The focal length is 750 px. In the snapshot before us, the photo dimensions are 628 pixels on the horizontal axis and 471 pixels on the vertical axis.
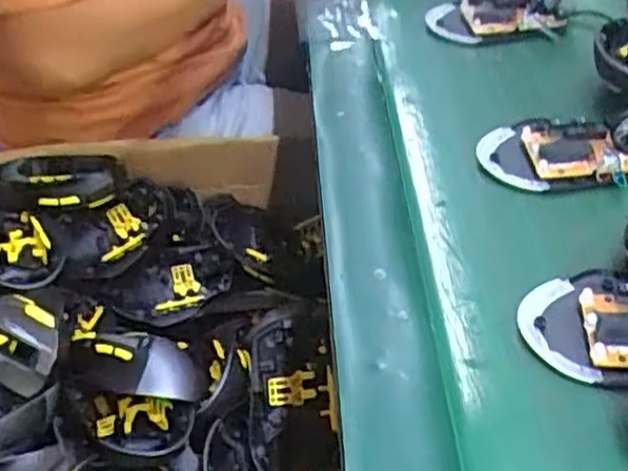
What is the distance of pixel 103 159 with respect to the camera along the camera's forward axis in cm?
70.4

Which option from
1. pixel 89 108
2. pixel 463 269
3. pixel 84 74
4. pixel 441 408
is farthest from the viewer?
pixel 89 108

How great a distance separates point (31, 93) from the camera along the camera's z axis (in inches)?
27.19

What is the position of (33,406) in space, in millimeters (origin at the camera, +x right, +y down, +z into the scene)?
(-188, 115, 511)

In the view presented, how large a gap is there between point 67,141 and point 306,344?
317 millimetres

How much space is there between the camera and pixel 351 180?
452 mm

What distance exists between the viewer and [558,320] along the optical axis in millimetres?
373

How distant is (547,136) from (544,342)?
0.165 metres

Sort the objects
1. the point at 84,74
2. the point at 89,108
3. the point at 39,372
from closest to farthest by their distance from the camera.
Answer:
the point at 39,372, the point at 84,74, the point at 89,108

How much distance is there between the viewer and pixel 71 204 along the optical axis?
2.210ft

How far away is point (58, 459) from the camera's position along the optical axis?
47.2 centimetres

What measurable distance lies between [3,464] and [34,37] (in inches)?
12.00

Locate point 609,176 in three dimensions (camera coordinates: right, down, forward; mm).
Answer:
(179, -36, 445)

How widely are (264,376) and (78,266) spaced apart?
0.823ft

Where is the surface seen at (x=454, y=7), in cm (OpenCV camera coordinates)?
(11.5, -18.5, 60.2)

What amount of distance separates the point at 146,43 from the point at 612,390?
0.427 metres

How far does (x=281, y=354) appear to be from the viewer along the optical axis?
1.734ft

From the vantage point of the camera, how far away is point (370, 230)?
422 millimetres

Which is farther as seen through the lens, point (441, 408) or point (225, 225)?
point (225, 225)

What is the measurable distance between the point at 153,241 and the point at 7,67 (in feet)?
0.641

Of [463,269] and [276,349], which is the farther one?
[276,349]

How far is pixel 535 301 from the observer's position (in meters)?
0.382

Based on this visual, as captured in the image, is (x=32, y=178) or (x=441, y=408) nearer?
(x=441, y=408)
